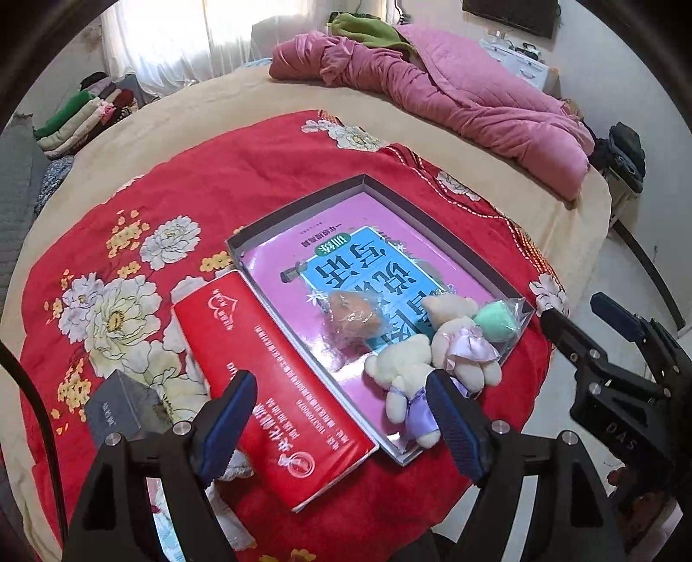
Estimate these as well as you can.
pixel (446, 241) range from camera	12.4 in.
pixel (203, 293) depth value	7.6 in.
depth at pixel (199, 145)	18.5 in.
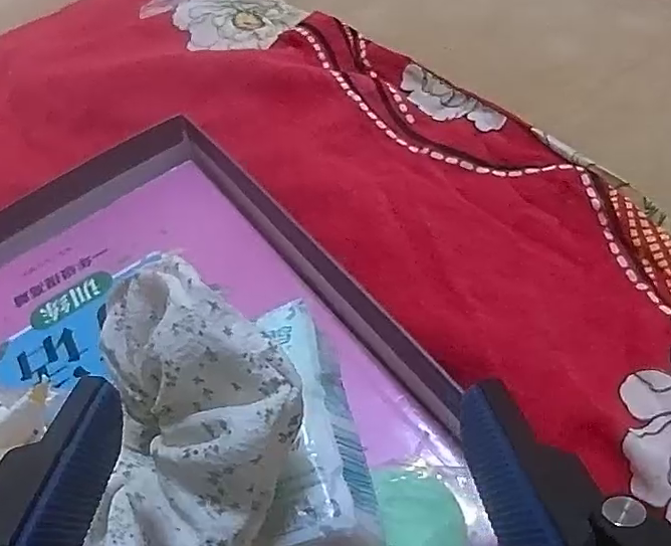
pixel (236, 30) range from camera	18.7 in.
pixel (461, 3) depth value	18.5 in.
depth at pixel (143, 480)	5.6 in.
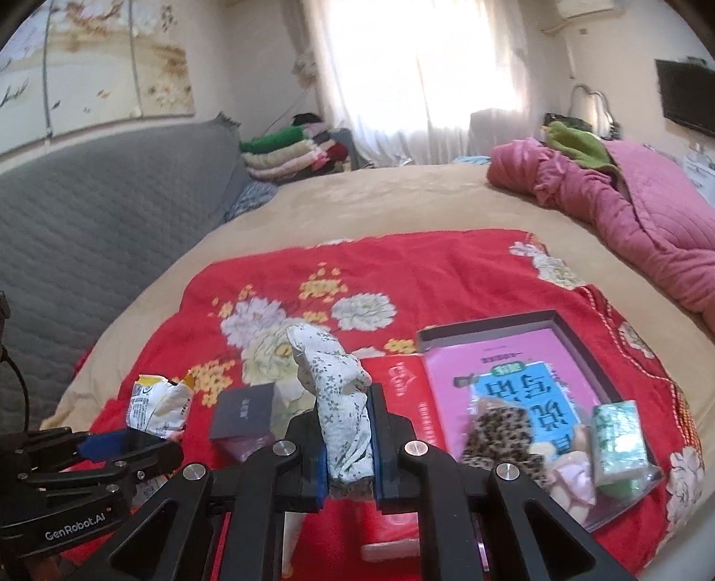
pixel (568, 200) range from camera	29.7 in.
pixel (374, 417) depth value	3.7 in.
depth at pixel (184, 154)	43.4 in.
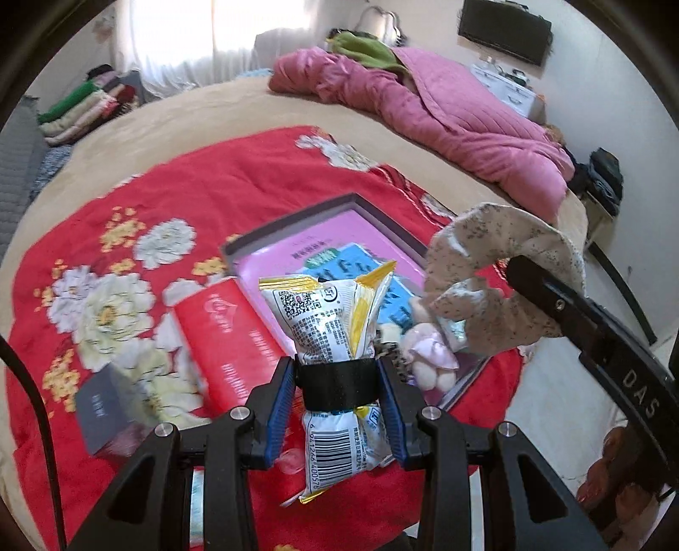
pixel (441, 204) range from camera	16.5 in.
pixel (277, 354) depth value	7.2 in.
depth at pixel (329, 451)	3.5 in.
